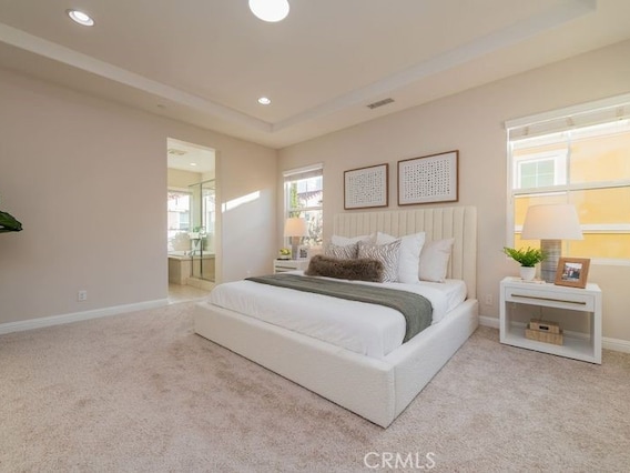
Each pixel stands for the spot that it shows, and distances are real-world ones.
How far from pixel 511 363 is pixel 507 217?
4.98 ft

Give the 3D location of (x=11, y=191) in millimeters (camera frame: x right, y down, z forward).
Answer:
(-3076, -456, 3000)

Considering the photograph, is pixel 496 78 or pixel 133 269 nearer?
pixel 496 78

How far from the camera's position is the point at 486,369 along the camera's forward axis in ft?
7.26

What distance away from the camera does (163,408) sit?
1739mm

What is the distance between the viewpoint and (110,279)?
3.66 metres

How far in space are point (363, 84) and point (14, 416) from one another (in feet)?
13.2

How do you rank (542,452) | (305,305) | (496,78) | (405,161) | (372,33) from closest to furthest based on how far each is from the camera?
(542,452), (305,305), (372,33), (496,78), (405,161)

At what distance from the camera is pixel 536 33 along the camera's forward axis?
2378mm

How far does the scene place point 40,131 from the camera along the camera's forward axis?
316cm

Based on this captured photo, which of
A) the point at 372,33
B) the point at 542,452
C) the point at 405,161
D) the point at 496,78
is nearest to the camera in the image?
the point at 542,452

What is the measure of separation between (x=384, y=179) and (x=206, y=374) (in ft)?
10.3

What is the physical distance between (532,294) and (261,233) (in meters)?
4.12

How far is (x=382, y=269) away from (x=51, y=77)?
395cm

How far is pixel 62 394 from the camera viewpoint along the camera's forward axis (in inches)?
74.1

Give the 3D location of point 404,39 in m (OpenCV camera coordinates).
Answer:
(0.81, -1.78, 2.65)

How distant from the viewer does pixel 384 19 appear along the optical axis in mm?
2423

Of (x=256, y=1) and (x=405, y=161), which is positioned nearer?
(x=256, y=1)

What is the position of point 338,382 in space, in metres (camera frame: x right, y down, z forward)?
(0.14, 0.86, 1.73)

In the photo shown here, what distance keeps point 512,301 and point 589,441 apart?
52.2 inches

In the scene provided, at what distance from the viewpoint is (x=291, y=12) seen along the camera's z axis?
2339mm

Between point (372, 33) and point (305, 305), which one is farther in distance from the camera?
point (372, 33)

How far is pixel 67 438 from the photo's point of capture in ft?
4.89
